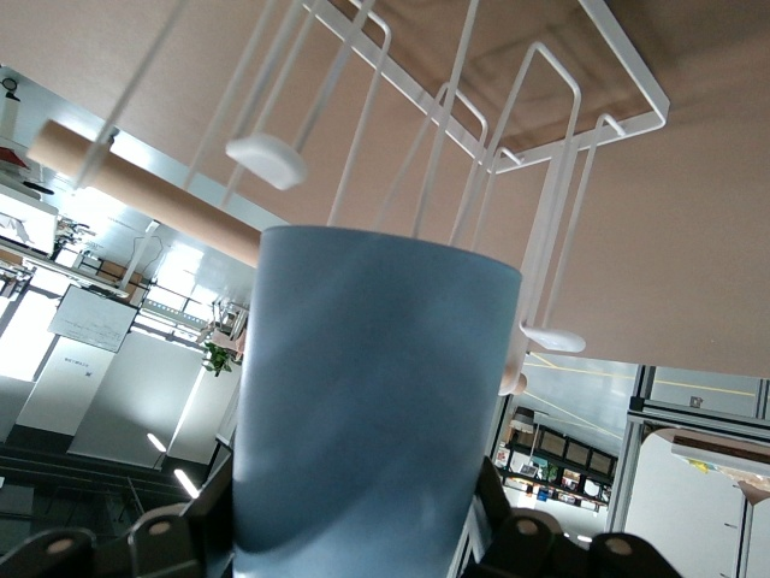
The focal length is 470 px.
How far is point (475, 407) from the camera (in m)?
0.114
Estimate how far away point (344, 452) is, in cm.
10.3
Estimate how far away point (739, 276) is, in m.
0.410
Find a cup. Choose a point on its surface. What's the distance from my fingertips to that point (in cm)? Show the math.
Where the fingertips would meet: at (359, 470), depth ~ 16.4 cm
Cup: at (372, 410), depth ~ 10.3 cm
Forward = object depth - fingertip depth = 10.3 - 16.4 = -6.1 cm
Right of the fingertips ~ 0.7 cm
Down from the fingertips ~ -3.7 cm
Total distance = sqrt(forward**2 + right**2 + down**2) = sqrt((-6.1)**2 + 0.7**2 + (-3.7)**2) = 7.2 cm
